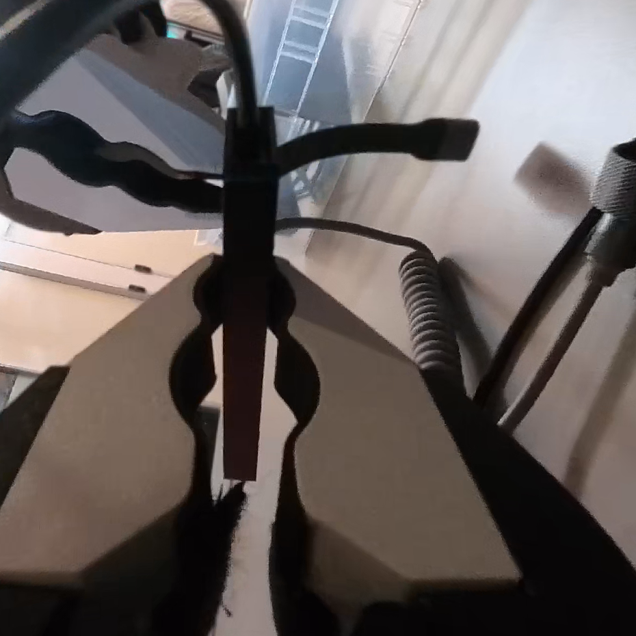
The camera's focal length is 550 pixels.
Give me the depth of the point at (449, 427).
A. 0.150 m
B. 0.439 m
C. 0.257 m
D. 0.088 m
D. 0.088 m

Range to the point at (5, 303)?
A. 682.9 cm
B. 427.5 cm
B. 427.5 cm

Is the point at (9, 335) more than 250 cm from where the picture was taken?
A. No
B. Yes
B. Yes

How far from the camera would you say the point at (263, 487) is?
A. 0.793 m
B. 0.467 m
B. 0.467 m

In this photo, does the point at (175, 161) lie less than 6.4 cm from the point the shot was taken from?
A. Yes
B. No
B. No

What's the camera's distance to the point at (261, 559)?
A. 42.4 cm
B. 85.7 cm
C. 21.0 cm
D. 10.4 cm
A. 42.4 cm

